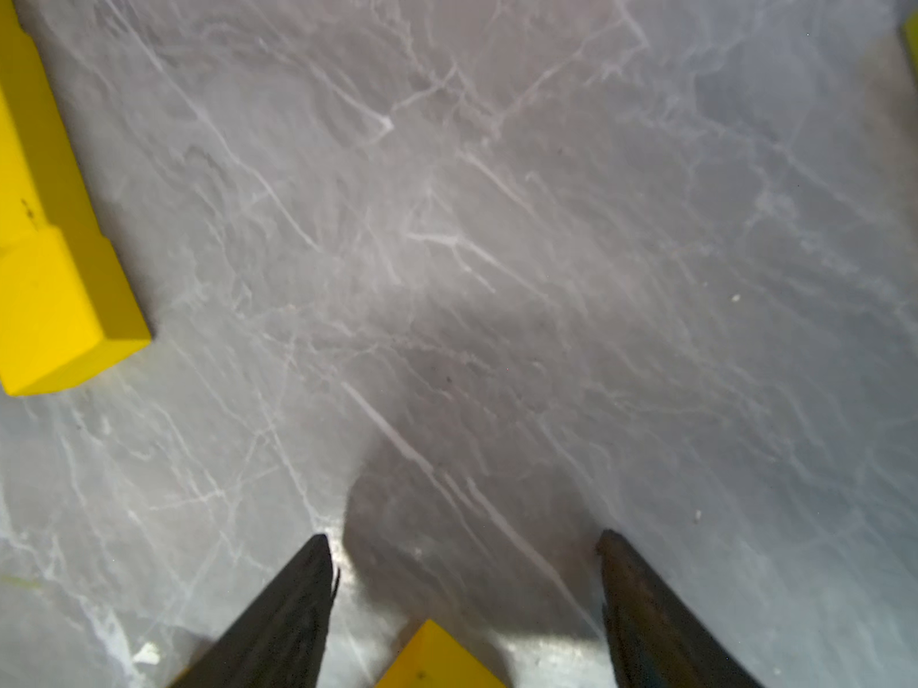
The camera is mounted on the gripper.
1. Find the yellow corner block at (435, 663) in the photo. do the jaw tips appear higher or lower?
higher
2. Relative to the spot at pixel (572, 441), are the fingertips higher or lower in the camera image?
lower
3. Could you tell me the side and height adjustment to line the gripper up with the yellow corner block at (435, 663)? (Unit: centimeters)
left: 0.8 centimetres, then down: 2.1 centimetres
